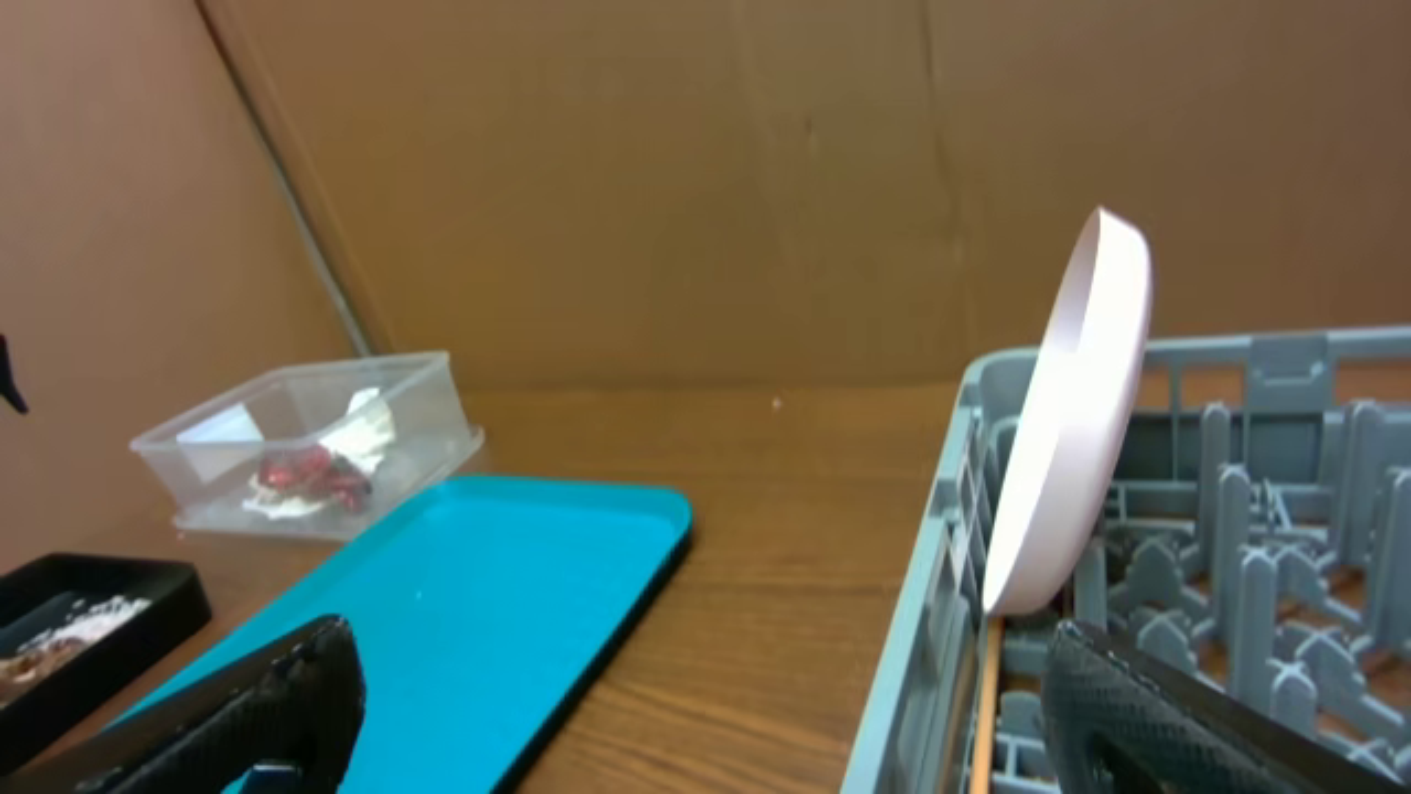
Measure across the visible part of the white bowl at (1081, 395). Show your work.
True size ≈ 15.3 cm
Edge pixels: (1018, 612), (1128, 226)
Apparent size = √((1128 - 1018)² + (612 - 226)²) = 401 px
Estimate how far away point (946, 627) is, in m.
0.29
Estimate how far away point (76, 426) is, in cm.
80.6
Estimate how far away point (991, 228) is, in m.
0.56
